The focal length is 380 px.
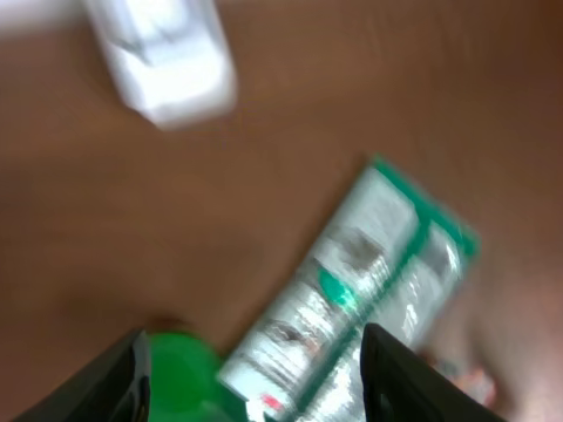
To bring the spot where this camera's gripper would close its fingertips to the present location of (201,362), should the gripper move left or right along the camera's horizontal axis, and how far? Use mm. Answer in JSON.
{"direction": "left", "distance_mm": 49}

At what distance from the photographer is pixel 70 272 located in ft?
1.086

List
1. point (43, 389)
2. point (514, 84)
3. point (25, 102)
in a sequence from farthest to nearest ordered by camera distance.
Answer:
point (514, 84) → point (25, 102) → point (43, 389)

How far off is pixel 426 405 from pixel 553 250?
46.8cm

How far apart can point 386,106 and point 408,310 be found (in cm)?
22.3

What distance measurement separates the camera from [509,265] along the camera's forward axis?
42.4cm

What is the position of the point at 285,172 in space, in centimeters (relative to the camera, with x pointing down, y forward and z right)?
(-3.9, 39.4, 0.4)

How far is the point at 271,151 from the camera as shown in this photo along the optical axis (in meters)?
0.396

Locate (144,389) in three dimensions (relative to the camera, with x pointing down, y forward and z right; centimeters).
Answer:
(4.4, 9.2, -3.4)

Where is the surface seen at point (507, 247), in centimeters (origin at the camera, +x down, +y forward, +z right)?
(4.0, 42.8, 24.5)

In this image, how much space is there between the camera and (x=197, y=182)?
1.223ft

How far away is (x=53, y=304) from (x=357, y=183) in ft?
1.027

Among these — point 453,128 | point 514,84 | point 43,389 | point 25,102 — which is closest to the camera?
point 43,389

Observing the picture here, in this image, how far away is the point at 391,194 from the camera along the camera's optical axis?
0.394 m

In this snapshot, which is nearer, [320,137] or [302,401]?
[302,401]

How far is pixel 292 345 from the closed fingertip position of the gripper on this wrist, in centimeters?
26.4

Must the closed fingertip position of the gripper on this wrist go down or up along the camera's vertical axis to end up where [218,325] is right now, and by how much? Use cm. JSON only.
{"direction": "down", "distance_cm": 7.1}

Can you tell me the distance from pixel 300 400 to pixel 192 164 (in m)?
0.242

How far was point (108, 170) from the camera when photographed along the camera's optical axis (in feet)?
1.173

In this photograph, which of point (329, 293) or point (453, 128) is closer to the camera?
point (329, 293)

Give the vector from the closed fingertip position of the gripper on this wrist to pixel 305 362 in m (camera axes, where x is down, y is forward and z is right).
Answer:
(0.103, 0.248, 0.028)

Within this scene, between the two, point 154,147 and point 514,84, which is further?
point 514,84

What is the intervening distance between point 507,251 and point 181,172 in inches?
14.10

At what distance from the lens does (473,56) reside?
1.564 feet

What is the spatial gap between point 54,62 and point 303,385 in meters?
0.394

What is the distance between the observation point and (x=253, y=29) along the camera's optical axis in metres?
0.423

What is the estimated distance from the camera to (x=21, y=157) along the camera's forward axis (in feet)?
1.126
